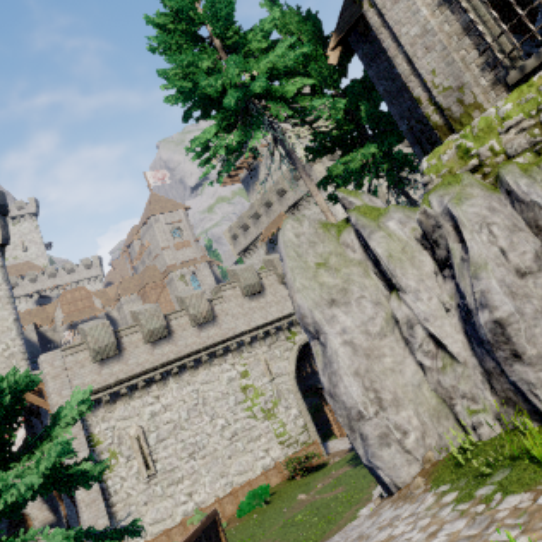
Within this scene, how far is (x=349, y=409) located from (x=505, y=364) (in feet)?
11.3

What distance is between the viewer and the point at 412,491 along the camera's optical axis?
9961 millimetres

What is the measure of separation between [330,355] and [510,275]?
4190 millimetres

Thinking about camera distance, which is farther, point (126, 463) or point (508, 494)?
point (126, 463)

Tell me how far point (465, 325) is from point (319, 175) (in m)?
45.6

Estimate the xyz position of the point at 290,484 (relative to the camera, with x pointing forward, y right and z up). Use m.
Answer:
(32.19, 1.05, -10.92)

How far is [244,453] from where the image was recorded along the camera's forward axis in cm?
3316

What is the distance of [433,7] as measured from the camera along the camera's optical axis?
11.5m

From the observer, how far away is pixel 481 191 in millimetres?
10014

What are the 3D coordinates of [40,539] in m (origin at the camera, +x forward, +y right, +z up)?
(8.55, -3.22, -3.61)

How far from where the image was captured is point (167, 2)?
16.4 m

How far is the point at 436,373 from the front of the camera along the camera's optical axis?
10902 millimetres

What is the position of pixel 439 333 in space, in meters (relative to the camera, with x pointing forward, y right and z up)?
(10.67, 3.14, -1.06)

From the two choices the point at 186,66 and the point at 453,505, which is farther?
the point at 186,66

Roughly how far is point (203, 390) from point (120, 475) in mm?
6016

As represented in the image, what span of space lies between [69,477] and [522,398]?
740 centimetres

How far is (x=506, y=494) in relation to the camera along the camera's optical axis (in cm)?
730

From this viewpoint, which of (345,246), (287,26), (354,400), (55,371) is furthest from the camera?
(55,371)

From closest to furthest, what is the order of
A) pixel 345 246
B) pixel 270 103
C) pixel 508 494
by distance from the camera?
pixel 508 494
pixel 345 246
pixel 270 103

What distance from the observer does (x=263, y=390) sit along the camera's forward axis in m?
35.0

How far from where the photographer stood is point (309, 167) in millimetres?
55356

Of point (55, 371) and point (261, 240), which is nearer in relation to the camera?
point (55, 371)

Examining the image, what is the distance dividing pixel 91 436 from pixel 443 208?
80.5 ft
